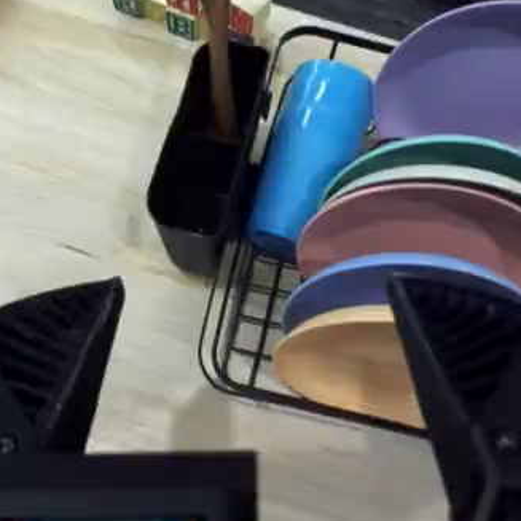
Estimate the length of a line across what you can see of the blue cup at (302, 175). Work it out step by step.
True size ~ 16.2 cm
Endpoints: (274, 256), (343, 64)
Size in the image = sqrt((343 - 274)**2 + (256 - 64)**2) = 204 px
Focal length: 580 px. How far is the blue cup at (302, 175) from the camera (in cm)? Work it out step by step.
Depth = focal length * true size / size in the image = 580 * 16.2 / 204 = 46.1 cm
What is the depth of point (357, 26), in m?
1.712
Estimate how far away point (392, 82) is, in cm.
46.6
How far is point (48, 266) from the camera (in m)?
0.486
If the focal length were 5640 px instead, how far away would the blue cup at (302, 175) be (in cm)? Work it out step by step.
Depth = focal length * true size / size in the image = 5640 * 16.2 / 204 = 447.9 cm
